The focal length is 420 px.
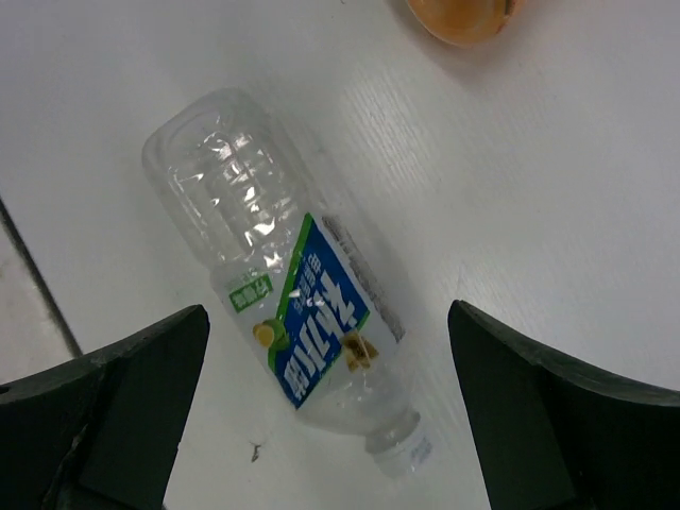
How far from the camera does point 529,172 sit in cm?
22.1

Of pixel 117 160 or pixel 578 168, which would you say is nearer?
pixel 578 168

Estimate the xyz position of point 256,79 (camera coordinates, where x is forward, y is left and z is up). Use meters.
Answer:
(0.234, 0.048, 0.100)

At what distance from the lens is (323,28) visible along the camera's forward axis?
228 mm

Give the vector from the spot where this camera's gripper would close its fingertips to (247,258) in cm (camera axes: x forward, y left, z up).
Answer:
(2.7, 3.5, 1.9)

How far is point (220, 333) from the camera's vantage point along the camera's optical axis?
0.25m

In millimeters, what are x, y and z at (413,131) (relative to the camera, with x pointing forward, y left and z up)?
(227, -39, 69)

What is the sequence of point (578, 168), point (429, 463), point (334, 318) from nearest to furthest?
1. point (334, 318)
2. point (578, 168)
3. point (429, 463)

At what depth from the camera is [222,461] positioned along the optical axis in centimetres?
25.4

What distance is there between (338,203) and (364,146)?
0.113 feet

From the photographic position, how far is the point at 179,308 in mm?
249

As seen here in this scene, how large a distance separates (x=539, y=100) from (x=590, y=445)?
0.20m

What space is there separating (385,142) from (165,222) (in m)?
0.14

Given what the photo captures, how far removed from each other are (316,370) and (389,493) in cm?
11.9

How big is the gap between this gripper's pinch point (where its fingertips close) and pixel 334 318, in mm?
25

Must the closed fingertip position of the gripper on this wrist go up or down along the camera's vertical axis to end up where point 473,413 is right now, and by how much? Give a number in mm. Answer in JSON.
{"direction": "down", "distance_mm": 26}

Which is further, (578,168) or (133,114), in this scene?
(133,114)

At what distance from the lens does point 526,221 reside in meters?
0.22

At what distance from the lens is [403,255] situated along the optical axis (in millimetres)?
232

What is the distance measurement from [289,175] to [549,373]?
0.13 meters

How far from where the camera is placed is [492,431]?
0.11 metres

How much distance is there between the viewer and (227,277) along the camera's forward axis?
0.18 m

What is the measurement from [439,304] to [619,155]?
0.12m

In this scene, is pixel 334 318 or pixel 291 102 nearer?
pixel 334 318

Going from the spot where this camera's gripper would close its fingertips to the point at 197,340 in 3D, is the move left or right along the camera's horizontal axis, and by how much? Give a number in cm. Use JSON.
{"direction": "left", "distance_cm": 4.3}

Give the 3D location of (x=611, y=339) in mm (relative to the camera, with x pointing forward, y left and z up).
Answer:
(223, -144, -44)

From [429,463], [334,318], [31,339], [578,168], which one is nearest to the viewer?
[334,318]
